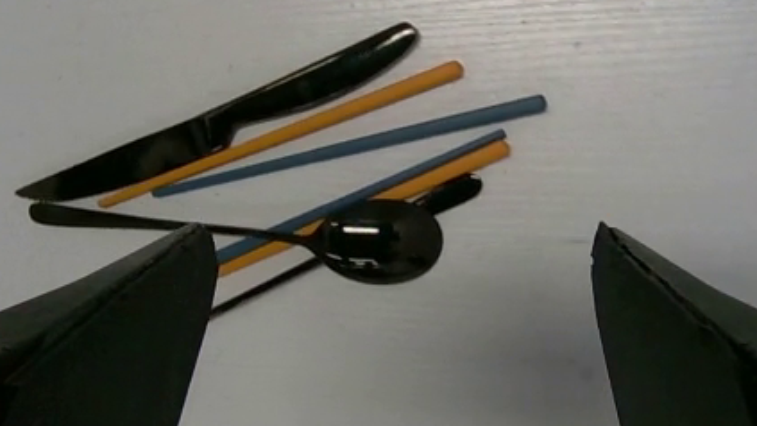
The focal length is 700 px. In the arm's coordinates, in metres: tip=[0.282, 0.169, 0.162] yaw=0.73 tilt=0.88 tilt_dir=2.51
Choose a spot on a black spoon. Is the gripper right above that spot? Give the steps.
Black spoon: at (378, 240)
Spot straight below the gripper: (503, 193)
Gap right in the picture: about -0.053 m
Gap up in the picture: about -0.021 m
Picture right, in the arm's axes = (cos(yaw), sin(yaw)) = (cos(0.73), sin(0.73)) = (0.745, 0.667)
Picture up, in the arm's axes = (-sin(yaw), cos(yaw)) = (-0.667, 0.745)
Move = gap right * picture right + gap up * picture up = -0.053 * (0.745, 0.667) + (-0.021) * (-0.667, 0.745) = (-0.025, -0.051) m
Target = tip + move = (0.282, 0.169) + (-0.025, -0.051) = (0.257, 0.118) m
Length of the move = sqrt((-0.025)^2 + (-0.051)^2) = 0.057 m
Lined up (within 0.02 m)? 0.057 >= 0.02, so no
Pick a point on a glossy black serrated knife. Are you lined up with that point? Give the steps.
Glossy black serrated knife: at (346, 70)
Spot straight below the gripper: (503, 193)
Gap right in the picture: about -0.068 m
Gap up in the picture: about 0.051 m
Picture right, in the arm's axes = (cos(yaw), sin(yaw)) = (cos(0.73), sin(0.73)) = (0.745, 0.667)
Picture up, in the arm's axes = (-sin(yaw), cos(yaw)) = (-0.667, 0.745)
Move = gap right * picture right + gap up * picture up = -0.068 * (0.745, 0.667) + 0.051 * (-0.667, 0.745) = (-0.085, -0.007) m
Target = tip + move = (0.282, 0.169) + (-0.085, -0.007) = (0.197, 0.162) m
Length of the move = sqrt((-0.085)^2 + (-0.007)^2) = 0.085 m
Lined up (within 0.02 m)? 0.085 >= 0.02, so no
